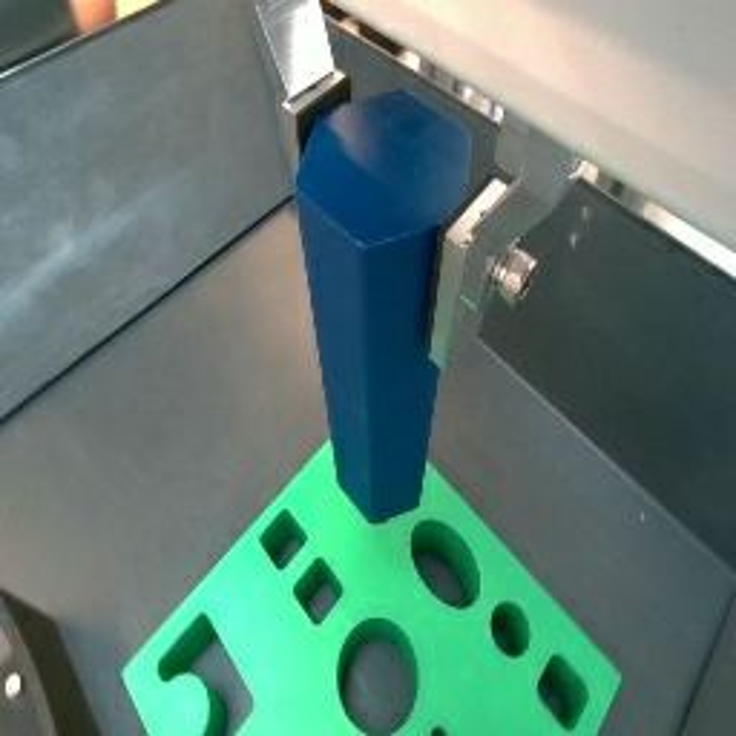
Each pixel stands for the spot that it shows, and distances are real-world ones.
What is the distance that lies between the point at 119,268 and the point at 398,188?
448 mm

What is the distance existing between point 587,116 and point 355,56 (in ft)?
1.34

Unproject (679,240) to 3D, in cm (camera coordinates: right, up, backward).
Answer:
(20.6, 6.2, -28.5)

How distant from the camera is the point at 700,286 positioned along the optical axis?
28.6cm

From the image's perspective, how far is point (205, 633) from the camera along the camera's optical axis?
0.32 metres

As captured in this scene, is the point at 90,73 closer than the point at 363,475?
No

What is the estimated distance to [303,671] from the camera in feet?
0.94

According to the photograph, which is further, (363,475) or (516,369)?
(516,369)

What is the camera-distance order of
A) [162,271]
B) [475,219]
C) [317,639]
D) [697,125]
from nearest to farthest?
[697,125], [475,219], [317,639], [162,271]

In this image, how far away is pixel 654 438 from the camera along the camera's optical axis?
35.9cm

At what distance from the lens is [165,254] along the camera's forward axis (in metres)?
0.50

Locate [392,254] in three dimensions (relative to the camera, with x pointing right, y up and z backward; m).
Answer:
(0.008, 0.021, -0.113)

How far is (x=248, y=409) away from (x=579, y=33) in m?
0.40

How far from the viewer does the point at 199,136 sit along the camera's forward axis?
0.51 m

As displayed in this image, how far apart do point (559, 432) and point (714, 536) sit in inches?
5.03

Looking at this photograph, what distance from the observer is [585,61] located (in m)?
0.06

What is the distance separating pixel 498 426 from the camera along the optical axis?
419 millimetres

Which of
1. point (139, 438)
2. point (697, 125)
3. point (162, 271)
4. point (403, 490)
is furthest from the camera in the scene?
point (162, 271)

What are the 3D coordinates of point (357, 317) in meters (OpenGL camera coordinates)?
(-0.001, 0.011, -0.126)

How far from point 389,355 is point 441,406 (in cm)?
30.2

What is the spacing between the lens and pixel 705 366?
305 millimetres

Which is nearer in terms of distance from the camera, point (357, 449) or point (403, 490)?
point (357, 449)
